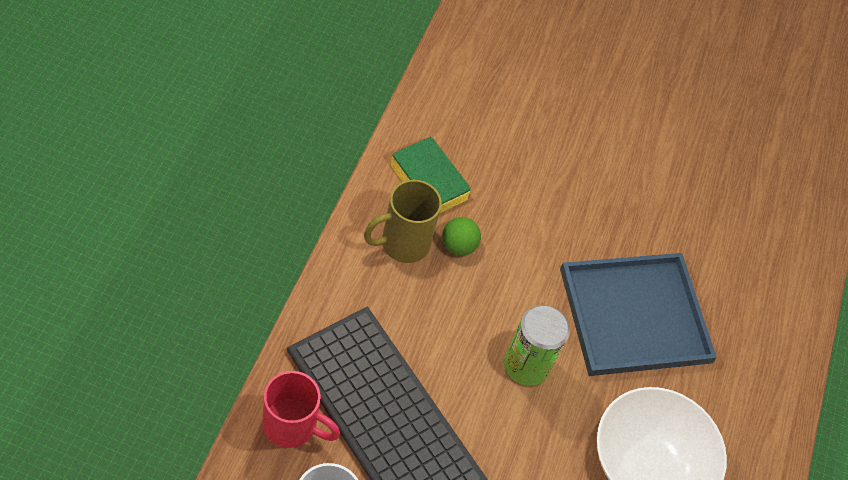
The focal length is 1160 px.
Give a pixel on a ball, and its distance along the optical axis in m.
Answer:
(461, 236), 1.661 m

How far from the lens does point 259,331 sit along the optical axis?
260.8 centimetres

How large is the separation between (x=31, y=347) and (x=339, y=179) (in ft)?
2.704

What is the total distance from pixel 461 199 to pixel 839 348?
145.6 centimetres

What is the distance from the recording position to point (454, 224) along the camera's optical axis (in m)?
1.669

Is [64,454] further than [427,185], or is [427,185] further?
[64,454]

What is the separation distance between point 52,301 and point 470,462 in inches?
54.62

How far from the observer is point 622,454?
1.568m

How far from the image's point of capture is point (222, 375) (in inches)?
99.95

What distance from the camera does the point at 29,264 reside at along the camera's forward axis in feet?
8.583

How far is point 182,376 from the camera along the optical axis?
2.524m

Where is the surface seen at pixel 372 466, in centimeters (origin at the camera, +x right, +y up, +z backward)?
(-6.7, -29.3, -149.9)

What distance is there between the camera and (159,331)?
8.443 feet

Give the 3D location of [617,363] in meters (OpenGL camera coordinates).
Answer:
(0.275, -0.175, -1.643)

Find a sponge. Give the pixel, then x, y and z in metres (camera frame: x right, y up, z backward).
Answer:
(431,170), at (0.011, 0.104, -1.740)

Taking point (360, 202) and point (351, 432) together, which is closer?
point (351, 432)

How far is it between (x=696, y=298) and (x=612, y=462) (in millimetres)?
298

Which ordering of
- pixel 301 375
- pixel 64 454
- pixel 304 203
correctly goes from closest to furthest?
pixel 301 375 → pixel 64 454 → pixel 304 203

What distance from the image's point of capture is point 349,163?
9.470ft
